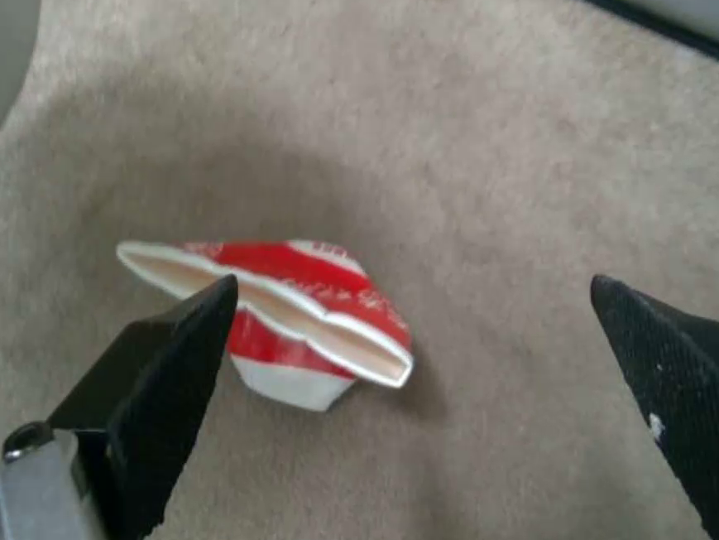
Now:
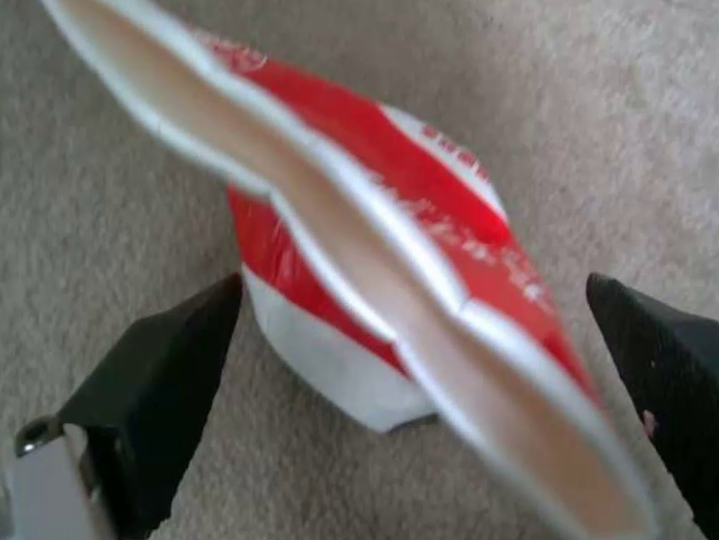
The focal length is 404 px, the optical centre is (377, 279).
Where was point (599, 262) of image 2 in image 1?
[426, 276]
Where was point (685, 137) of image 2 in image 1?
[461, 190]
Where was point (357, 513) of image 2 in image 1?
[322, 457]
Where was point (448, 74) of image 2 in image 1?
[324, 208]
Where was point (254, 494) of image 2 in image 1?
[266, 473]
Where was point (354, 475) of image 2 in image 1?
[317, 440]
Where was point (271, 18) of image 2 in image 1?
[214, 216]
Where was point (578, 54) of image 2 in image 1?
[396, 167]
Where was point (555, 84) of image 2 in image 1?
[386, 189]
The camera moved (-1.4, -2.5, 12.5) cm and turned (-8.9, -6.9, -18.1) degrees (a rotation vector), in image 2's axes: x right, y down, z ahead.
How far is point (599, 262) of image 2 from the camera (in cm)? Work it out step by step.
In image 1: (426, 276)
Lens distortion: small
Corrected for the turn = (426, 276) rotated by (8.9, 6.9, 18.1) degrees = (485, 237)
Disparity in x = 485 - 599 = -114 px
Pixels from centre = 485 - 377 = 108 px
Depth = (focal length * move right - pixels from centre * move ahead) / disparity = (404 * (-1.4) - 108 * 12.5) / (-114) = (-565.6 - 1350) / (-114) = -1915.6 / (-114) = 16.8 cm
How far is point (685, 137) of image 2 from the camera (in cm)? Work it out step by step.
In image 1: (461, 190)
Lens distortion: small, but non-square pixels can throw off triangulation
Depth ~ 18.7 cm
